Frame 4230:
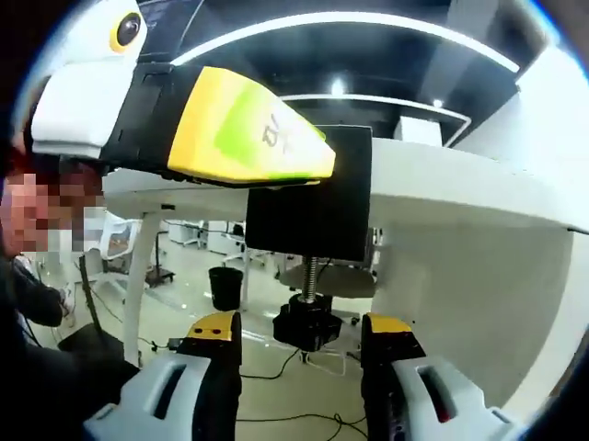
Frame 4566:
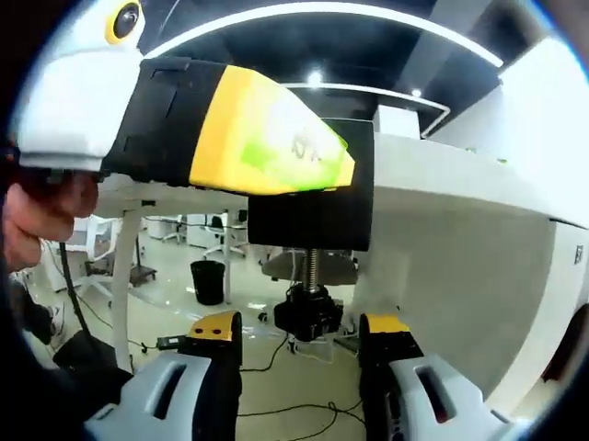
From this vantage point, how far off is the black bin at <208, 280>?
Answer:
about 47.7 inches
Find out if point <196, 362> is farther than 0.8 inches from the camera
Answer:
yes
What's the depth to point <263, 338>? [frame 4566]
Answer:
about 36.0 inches
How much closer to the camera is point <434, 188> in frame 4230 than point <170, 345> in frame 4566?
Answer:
23.1 inches
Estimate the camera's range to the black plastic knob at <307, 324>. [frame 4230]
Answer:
about 3.3 inches
